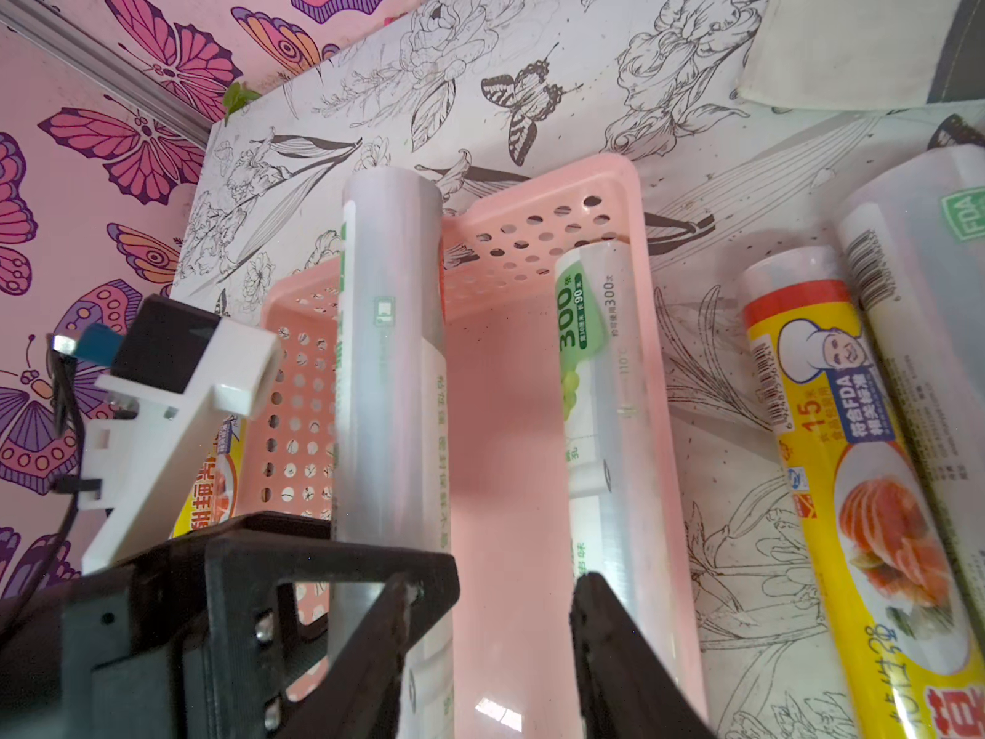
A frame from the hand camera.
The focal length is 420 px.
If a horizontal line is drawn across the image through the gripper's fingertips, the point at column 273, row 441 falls above it.
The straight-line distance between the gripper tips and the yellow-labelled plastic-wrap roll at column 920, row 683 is 15 centimetres.
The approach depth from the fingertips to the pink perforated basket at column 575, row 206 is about 15 centimetres.
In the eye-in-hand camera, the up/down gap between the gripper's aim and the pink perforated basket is 6 centimetres up.
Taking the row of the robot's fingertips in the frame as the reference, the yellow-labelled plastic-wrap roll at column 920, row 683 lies below it.
